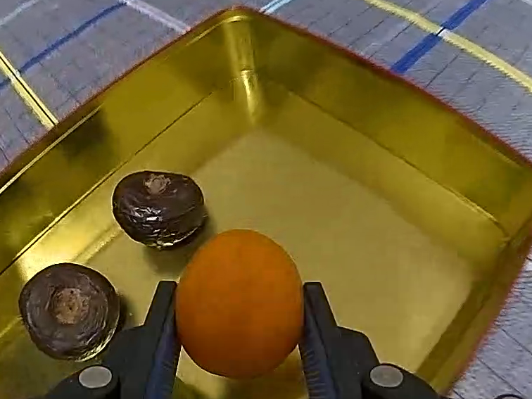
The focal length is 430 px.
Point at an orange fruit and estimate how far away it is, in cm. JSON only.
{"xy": [241, 302], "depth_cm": 9.8}
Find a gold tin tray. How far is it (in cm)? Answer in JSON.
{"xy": [488, 200], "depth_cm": 16.8}
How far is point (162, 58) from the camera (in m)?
0.196
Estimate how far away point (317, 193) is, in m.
0.196
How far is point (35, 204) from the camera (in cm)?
19.0
